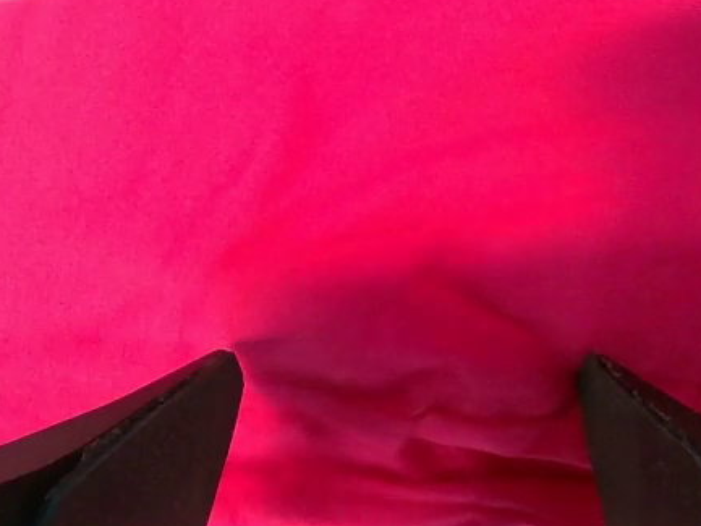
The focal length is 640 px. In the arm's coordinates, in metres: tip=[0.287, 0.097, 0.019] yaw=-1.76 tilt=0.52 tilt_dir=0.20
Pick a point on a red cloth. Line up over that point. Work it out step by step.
Red cloth: pixel (423, 169)
Where the gripper would land: (409, 369)
Offset right in the picture ≈ 0.003 m
Offset up in the picture ≈ 0.047 m
Picture right, in the arm's axes = (cos(yaw), sin(yaw)) = (cos(-1.76), sin(-1.76)) = (-0.188, -0.982)
Picture up, in the arm's axes = (-sin(yaw), cos(yaw)) = (0.982, -0.188)
Move = offset right × picture right + offset up × picture up = 0.003 × (-0.188, -0.982) + 0.047 × (0.982, -0.188) = (0.046, -0.012) m
New position = tip + move = (0.287, 0.097) + (0.046, -0.012) = (0.333, 0.085) m
Length of the move = √(0.046² + (-0.012)²) = 0.048 m
Already lined up (within 0.02 m)? 0.048 ≥ 0.02, so no
